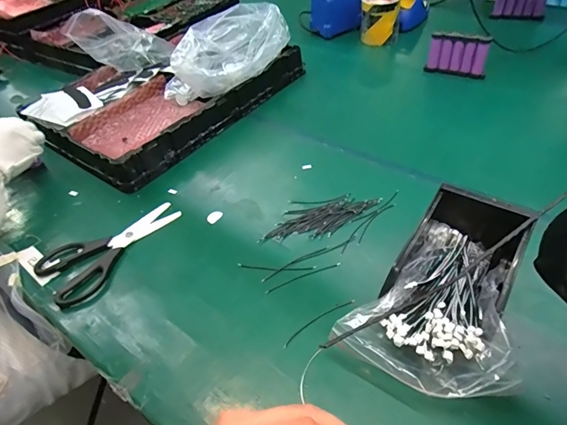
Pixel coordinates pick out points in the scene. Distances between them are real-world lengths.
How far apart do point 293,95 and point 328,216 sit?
38.3cm

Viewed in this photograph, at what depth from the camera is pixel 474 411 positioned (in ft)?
1.136

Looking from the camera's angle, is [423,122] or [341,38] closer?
[423,122]

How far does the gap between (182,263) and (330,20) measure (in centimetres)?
77.4

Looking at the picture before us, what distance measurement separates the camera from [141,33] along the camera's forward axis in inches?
32.29

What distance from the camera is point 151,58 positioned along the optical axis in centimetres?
80.9

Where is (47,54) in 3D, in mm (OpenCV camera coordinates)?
(-683, -457, 1131)

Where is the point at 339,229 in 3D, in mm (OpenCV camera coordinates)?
(77, 24, 521)

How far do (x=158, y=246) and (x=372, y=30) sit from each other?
73.3cm

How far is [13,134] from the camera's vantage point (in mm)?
601

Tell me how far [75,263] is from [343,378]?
1.251ft

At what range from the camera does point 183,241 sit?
1.762 ft

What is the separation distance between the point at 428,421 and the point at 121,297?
14.37 inches

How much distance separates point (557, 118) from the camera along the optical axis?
0.684 m

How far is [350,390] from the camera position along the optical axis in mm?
365

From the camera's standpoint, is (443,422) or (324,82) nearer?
(443,422)

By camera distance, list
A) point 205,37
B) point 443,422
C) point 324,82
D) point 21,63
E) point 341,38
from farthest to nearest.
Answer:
point 21,63 → point 341,38 → point 324,82 → point 205,37 → point 443,422

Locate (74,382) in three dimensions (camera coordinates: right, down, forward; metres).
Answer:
(-0.366, 0.297, 0.676)

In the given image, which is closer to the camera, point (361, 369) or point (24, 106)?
point (361, 369)

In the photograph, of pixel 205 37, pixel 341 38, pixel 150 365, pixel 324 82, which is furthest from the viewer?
pixel 341 38

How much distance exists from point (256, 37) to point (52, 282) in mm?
531

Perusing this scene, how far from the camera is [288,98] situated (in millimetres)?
806

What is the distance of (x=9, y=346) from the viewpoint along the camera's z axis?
0.614 metres
